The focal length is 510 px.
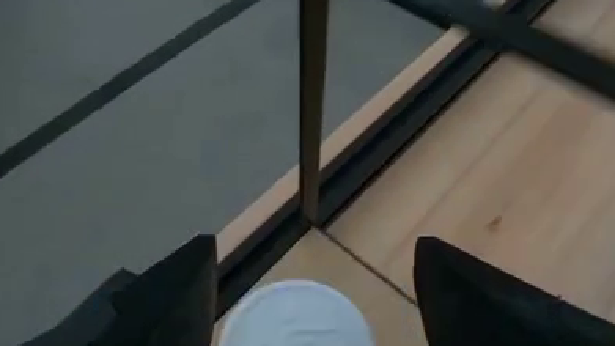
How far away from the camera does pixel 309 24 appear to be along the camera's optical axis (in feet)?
0.429

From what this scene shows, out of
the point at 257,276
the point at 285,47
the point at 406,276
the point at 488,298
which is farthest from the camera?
the point at 285,47

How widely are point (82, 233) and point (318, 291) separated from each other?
4.116 feet

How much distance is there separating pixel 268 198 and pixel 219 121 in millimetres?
1202

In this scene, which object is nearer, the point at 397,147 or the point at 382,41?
the point at 397,147

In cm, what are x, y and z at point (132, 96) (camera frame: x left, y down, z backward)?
(52.3, -22.8, -149.5)

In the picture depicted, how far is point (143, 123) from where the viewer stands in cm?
143.5

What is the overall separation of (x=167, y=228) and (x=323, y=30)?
1.182 metres

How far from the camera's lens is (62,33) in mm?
1661

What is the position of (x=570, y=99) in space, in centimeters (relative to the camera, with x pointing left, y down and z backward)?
(-16.4, -4.6, -32.8)

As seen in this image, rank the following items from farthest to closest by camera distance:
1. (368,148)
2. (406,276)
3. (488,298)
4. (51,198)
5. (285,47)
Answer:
(285,47), (51,198), (368,148), (406,276), (488,298)

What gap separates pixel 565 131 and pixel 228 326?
0.266m

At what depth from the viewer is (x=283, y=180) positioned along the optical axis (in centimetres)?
27.6

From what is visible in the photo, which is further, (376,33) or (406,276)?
(376,33)

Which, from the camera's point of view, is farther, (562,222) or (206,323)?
(562,222)

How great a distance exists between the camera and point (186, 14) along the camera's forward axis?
1.705 metres

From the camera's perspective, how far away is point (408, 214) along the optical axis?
280 millimetres

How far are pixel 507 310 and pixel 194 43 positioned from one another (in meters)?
1.658

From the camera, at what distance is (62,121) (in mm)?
1439

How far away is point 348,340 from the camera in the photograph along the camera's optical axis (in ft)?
0.389

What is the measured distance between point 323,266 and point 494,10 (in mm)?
135

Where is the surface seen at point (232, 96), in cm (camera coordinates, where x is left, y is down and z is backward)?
(22.4, -22.4, -149.2)

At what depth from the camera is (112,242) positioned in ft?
4.019
